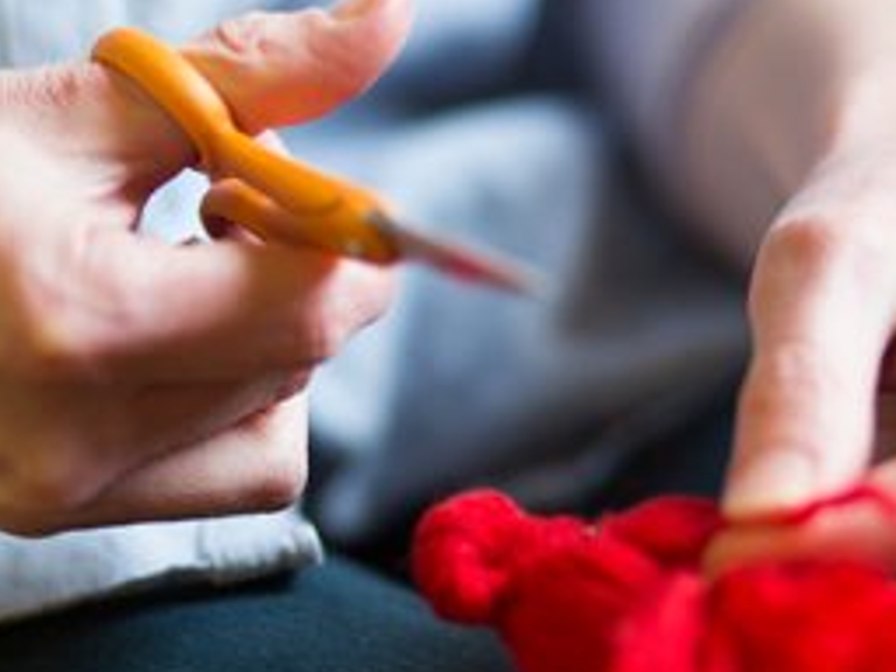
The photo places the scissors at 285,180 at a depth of 497 mm.
